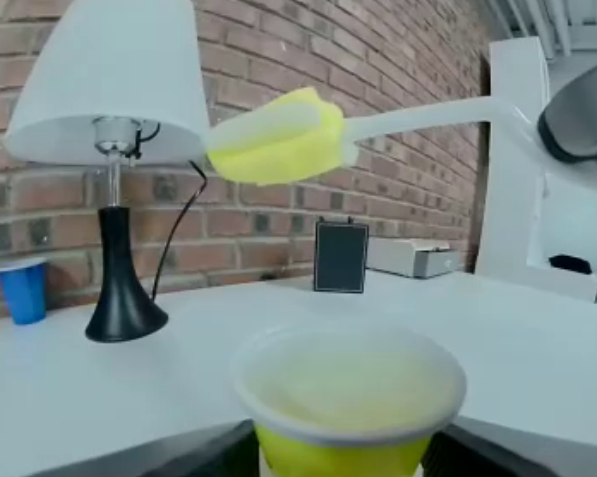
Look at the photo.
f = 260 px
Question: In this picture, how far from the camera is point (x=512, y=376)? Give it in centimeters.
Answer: roughly 16.1 cm

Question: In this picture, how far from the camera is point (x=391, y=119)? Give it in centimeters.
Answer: roughly 11.1 cm

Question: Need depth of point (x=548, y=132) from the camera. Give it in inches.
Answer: roughly 2.5 in

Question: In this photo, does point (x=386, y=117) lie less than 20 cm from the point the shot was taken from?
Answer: yes

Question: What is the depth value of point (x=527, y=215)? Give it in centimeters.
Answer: roughly 92.5 cm

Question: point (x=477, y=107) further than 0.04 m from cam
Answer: yes

